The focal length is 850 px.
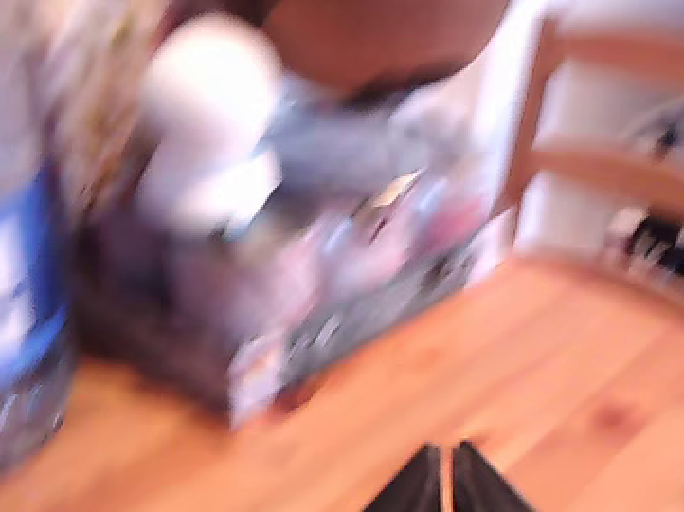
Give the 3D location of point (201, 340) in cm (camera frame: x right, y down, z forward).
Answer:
(-9.5, 5.8, 59.4)

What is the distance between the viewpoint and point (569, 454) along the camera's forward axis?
0.569m

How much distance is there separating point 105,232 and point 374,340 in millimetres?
218

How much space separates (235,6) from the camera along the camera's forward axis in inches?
21.80

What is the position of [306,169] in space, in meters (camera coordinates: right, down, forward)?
(-0.027, -0.066, 0.668)

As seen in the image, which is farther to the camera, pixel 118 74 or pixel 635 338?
pixel 635 338

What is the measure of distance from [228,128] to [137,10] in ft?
0.317

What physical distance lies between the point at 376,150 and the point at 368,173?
0.048 meters

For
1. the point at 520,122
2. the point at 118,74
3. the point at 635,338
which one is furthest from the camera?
the point at 520,122

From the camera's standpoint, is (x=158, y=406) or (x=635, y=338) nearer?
(x=158, y=406)

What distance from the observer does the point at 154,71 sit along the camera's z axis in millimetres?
550

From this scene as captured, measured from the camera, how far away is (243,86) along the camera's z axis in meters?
0.541

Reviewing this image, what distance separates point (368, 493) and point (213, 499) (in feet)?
0.316

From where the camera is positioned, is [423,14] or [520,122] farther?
[520,122]

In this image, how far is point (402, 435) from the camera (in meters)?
0.589

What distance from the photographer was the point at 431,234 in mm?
695

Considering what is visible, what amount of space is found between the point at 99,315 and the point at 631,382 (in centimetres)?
41.3

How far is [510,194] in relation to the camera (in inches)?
41.99

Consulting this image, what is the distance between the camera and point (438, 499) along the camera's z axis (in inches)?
4.40

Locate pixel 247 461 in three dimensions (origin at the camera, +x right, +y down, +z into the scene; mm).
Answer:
(-62, 136, 567)

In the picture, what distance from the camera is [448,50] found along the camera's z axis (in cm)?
58.5

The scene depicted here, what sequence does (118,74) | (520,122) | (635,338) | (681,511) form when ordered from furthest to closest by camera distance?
(520,122), (635,338), (118,74), (681,511)

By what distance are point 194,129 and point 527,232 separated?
0.670 metres
